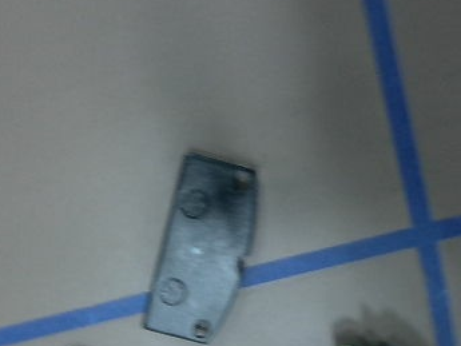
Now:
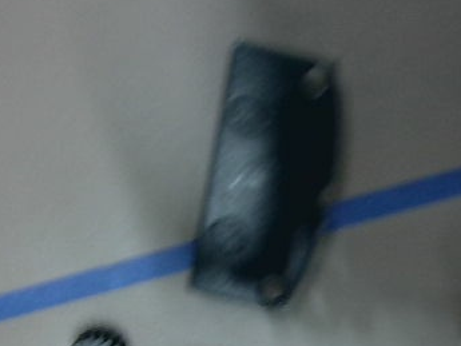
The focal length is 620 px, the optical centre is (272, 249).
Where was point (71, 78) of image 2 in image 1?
[65, 176]
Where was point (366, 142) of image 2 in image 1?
[272, 227]
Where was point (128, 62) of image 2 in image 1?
[106, 166]
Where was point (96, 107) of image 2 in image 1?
[82, 196]
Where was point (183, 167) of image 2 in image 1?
[142, 240]
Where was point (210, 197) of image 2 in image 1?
[159, 263]
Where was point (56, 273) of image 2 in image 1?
[49, 311]
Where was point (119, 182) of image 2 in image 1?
[96, 249]
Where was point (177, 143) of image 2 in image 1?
[138, 223]
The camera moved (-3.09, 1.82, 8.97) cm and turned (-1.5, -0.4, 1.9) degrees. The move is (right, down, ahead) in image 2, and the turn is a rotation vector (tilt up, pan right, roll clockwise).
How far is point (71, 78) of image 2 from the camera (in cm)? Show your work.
In image 1: (65, 176)
Lens distortion: small
With the camera's turn undone = (65, 176) rotated by (1.5, 0.4, -1.9) degrees = (67, 167)
Disparity in y = 167 - 78 = 89 px
Pixels from centre = 167 - 249 = -82 px
Depth = (focal length · move down - pixels from centre · move ahead) / disparity = (620 · 1.82 - (-82) · 8.97) / 89 = (1128.4 - (-735.54)) / 89 = 1863.94 / 89 = 20.9 cm
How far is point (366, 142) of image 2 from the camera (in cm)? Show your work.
In image 1: (272, 227)
Lens distortion: small
With the camera's turn undone = (272, 227) rotated by (1.5, 0.4, -1.9) degrees = (275, 211)
Disparity in x = 275 - 366 = -91 px
Pixels from centre = 275 - 272 = 3 px
Depth = (focal length · move right - pixels from centre · move ahead) / disparity = (620 · (-3.09) - 3 · 8.97) / (-91) = (-1915.8 - 26.91) / (-91) = -1942.71 / (-91) = 21.3 cm
